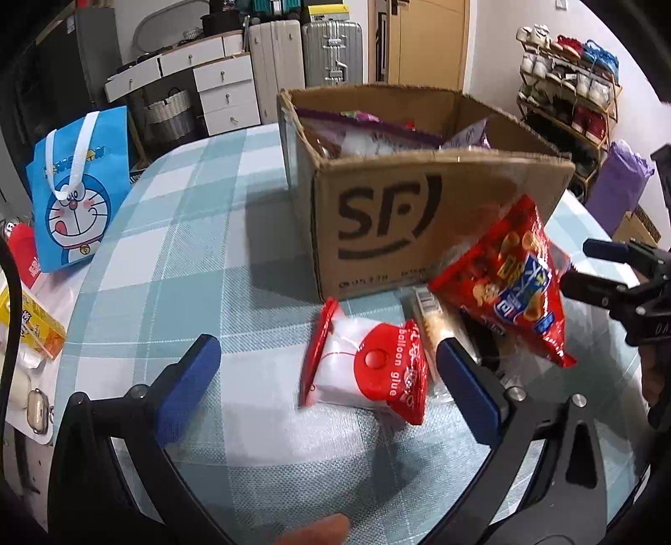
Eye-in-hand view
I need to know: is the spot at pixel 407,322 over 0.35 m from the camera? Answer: nope
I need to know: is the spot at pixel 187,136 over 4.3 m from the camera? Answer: nope
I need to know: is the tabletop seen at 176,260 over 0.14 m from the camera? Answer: yep
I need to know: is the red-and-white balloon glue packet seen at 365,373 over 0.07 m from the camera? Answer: yep
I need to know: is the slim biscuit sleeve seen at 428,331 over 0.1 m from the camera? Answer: yep
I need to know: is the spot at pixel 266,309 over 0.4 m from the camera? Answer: nope
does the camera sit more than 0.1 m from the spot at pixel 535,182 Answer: yep
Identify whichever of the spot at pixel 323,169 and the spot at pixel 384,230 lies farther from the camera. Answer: the spot at pixel 384,230
